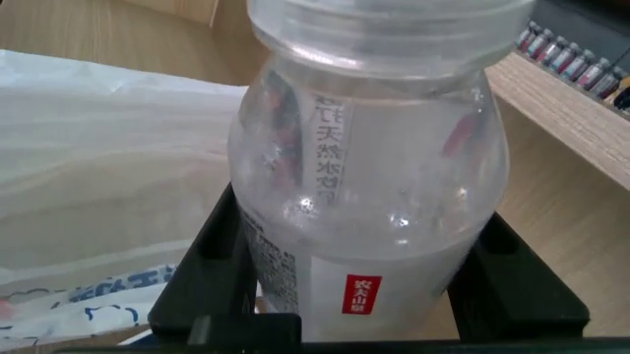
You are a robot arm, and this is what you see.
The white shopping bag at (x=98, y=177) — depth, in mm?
303 mm

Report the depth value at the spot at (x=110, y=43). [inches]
20.8 in

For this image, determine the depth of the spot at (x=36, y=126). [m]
0.232 m

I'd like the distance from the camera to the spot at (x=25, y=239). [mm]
252 mm

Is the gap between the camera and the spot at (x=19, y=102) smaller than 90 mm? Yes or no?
no

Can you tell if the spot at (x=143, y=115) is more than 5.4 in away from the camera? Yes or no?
yes

